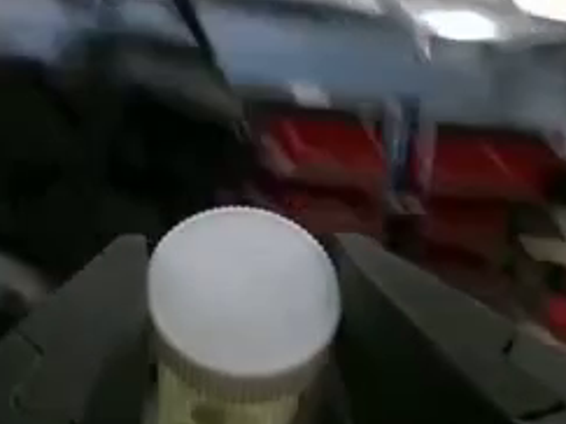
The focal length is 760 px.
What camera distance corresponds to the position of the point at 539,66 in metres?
5.49

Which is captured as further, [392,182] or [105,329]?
[392,182]

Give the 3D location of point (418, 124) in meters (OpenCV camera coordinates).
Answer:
(0.836, -0.567, 4.953)

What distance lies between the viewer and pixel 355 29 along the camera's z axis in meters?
5.27

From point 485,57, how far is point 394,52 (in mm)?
630

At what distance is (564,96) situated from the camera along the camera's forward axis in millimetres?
5529

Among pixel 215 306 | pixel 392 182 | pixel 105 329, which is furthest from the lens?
pixel 392 182

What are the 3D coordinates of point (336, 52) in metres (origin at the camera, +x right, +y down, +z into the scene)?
(0.354, -1.109, 5.249)

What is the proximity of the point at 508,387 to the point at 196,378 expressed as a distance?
0.04 meters

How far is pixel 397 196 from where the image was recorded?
484.3cm

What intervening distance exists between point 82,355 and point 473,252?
5.01 metres

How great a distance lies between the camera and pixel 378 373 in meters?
0.09

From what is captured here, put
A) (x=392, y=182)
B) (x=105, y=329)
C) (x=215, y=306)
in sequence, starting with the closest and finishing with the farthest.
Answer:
1. (x=105, y=329)
2. (x=215, y=306)
3. (x=392, y=182)

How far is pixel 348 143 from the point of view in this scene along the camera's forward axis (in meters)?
4.76

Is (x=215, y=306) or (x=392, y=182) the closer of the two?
(x=215, y=306)

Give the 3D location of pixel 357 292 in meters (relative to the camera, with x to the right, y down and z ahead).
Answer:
(0.008, 0.009, 0.094)

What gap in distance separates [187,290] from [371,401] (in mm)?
26

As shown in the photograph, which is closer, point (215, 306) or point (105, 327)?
point (105, 327)

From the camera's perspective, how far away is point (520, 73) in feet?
17.94

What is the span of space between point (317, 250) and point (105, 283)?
0.03 meters

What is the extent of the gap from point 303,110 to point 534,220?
5.185 ft

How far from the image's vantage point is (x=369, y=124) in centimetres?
482.8

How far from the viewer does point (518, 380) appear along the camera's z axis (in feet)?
0.23
